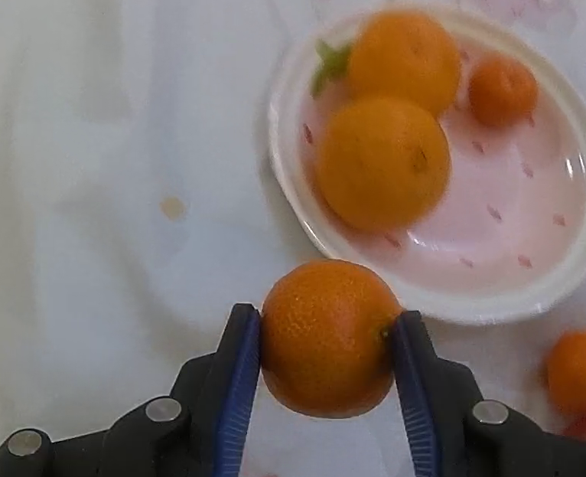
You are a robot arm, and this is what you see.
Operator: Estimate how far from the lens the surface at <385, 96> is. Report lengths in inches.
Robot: 8.6 in
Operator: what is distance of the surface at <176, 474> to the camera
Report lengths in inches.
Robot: 2.8 in
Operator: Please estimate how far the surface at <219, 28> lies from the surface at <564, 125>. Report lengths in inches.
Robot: 8.5 in
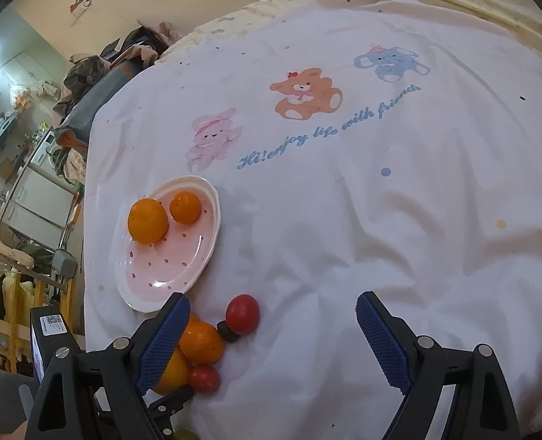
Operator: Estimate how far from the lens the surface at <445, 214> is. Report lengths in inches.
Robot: 6.6 in
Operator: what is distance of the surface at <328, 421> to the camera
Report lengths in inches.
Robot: 5.0 in
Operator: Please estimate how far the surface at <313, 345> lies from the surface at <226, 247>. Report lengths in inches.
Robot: 5.6 in
